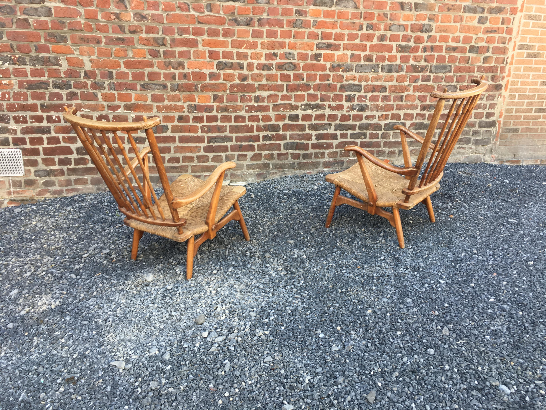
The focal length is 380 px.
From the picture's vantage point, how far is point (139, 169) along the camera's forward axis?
137 inches

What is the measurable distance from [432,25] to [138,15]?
2671 mm

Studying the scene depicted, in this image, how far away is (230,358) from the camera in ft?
5.75

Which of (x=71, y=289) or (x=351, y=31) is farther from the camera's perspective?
(x=351, y=31)

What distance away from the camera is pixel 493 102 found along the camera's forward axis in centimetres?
394

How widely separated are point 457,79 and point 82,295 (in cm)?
381

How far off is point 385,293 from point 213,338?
3.25 ft

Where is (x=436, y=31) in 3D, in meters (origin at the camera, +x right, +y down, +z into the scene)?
(1.56, -1.65, 3.60)

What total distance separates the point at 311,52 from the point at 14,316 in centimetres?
301

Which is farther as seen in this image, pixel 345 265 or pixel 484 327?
pixel 345 265

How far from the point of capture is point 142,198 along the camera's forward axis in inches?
105

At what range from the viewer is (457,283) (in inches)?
86.8

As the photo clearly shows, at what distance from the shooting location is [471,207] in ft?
10.4

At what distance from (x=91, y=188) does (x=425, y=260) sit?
2937 mm

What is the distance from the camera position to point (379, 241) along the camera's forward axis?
8.80 feet

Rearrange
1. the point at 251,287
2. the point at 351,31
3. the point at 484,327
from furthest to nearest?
1. the point at 351,31
2. the point at 251,287
3. the point at 484,327

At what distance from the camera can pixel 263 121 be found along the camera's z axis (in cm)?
360

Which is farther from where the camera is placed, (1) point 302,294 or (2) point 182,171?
(2) point 182,171

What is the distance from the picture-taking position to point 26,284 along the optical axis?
2.31m

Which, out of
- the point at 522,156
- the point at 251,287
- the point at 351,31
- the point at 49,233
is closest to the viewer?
the point at 251,287

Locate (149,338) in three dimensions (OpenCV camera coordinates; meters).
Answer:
(-0.62, 0.67, 1.89)

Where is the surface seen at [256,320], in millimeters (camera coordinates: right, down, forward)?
(-89, 602, 1981)

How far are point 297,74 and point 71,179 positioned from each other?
2288 mm
